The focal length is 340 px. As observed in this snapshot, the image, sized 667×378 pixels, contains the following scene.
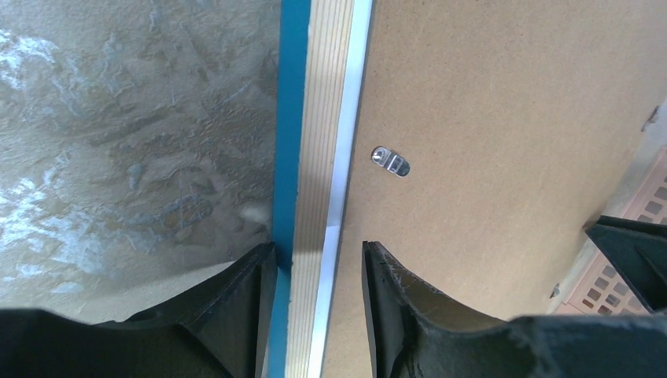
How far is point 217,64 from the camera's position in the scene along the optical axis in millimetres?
107

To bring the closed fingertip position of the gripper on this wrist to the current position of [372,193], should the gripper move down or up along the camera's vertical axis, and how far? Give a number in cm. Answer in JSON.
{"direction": "up", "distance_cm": 2.4}

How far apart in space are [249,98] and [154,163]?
0.038 m

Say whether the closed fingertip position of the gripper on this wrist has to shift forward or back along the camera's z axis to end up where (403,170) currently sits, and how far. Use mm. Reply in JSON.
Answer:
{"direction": "forward", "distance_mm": 23}

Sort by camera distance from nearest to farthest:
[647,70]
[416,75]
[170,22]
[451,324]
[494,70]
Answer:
1. [451,324]
2. [170,22]
3. [416,75]
4. [494,70]
5. [647,70]

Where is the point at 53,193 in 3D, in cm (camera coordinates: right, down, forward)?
(-8.4, 0.0, 9.9)

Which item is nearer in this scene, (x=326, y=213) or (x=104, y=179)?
(x=104, y=179)

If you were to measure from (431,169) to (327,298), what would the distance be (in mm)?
91

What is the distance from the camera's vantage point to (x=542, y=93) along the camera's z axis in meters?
0.208

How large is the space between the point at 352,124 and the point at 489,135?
0.327 feet

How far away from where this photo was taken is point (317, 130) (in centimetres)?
13.0

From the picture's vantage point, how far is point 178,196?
12.0 cm

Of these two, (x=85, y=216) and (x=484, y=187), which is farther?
(x=484, y=187)

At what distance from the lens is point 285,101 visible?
4.81 inches

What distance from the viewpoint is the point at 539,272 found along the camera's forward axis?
1.183ft

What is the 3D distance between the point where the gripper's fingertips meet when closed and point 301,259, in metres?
0.014

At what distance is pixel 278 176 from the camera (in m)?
0.137

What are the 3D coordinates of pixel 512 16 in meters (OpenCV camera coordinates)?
(0.084, -0.085, 0.162)

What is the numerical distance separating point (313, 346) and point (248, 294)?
118 mm

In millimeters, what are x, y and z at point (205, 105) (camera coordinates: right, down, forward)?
(-44, -29, 110)

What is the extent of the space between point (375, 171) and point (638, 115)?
0.312 meters

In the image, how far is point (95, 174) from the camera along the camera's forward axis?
10.3 cm

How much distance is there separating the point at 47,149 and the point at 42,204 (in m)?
0.018

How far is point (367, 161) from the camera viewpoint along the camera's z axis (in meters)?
0.155

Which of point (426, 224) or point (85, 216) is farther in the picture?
point (426, 224)

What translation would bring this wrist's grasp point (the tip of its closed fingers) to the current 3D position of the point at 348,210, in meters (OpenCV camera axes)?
(0.013, -0.016, 0.015)

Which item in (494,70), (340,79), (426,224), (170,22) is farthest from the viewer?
(426,224)
